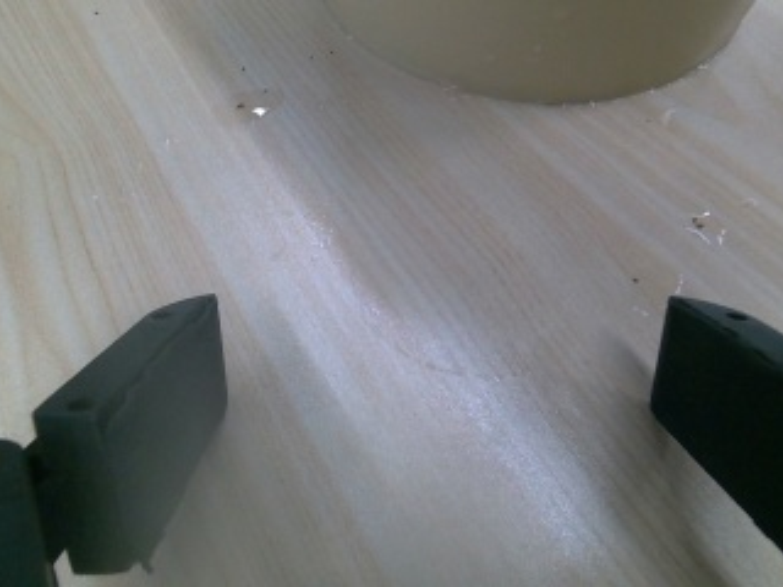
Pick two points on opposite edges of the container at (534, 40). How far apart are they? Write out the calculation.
Actual span ≈ 9.3 cm
Edge pixels: (373, 52), (715, 52)
Span in pixels = 715 - 373 = 342 px
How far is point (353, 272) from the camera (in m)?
0.116
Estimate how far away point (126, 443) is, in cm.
5.8
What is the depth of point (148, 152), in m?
0.133
